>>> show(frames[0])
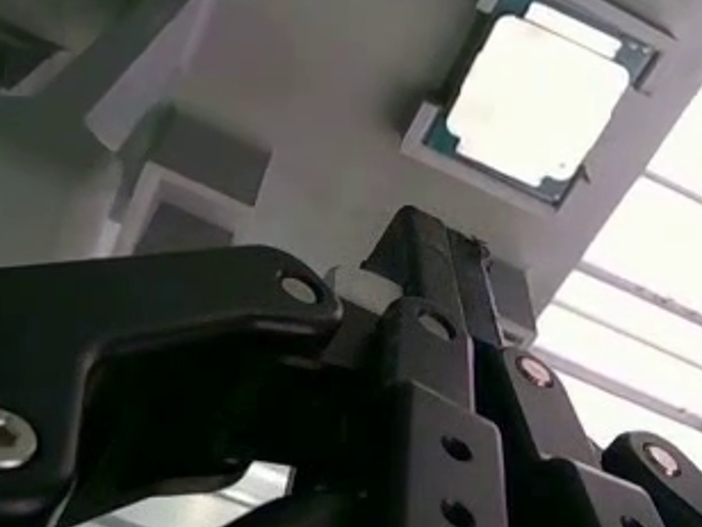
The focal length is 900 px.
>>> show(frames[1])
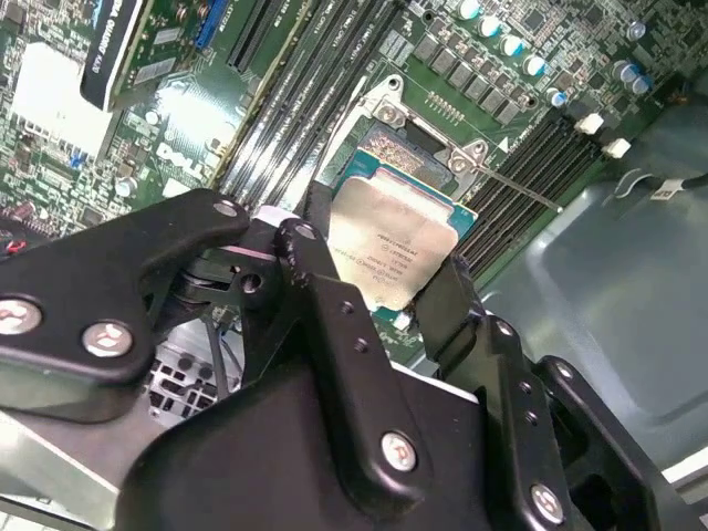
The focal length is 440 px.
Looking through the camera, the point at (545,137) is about 226mm away.
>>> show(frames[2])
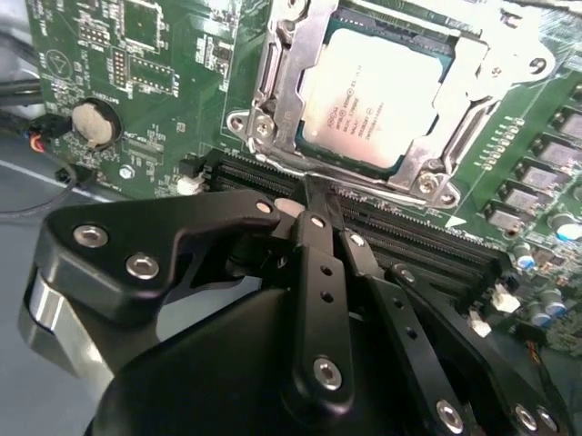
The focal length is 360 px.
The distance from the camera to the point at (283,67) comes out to 131mm.
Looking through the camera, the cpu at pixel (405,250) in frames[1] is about 145mm away.
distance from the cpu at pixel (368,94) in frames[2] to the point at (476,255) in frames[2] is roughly 91mm
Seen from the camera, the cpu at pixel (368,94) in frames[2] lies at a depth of 128mm.
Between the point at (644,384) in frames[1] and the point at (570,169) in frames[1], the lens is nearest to the point at (644,384) in frames[1].
